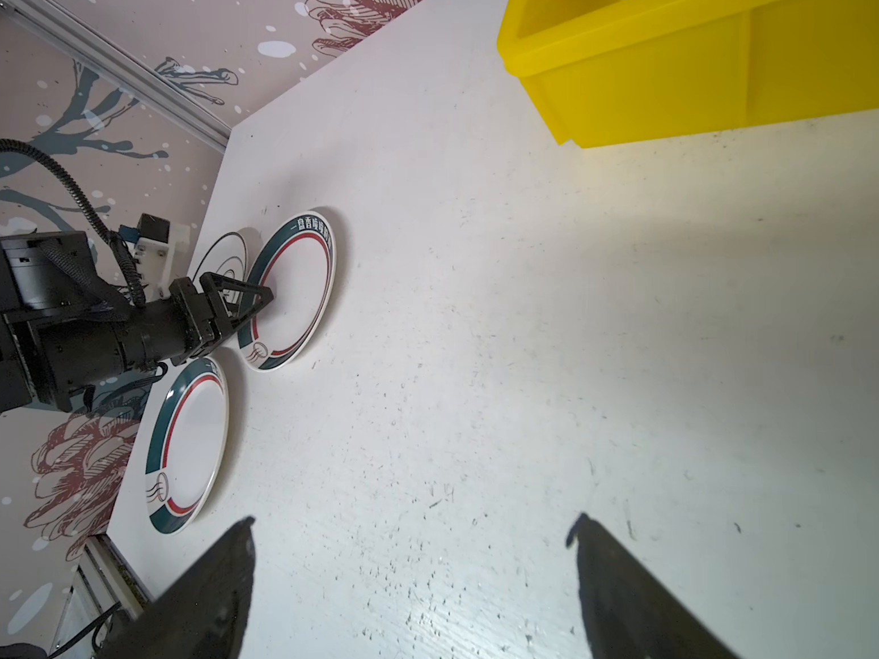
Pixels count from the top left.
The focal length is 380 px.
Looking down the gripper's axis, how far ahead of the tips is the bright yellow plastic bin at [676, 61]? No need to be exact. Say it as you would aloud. fifteen centimetres
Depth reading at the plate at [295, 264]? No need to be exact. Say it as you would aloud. forty-seven centimetres
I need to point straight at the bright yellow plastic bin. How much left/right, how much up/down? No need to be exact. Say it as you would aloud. thirteen centimetres right / eleven centimetres up
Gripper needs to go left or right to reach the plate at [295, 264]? left
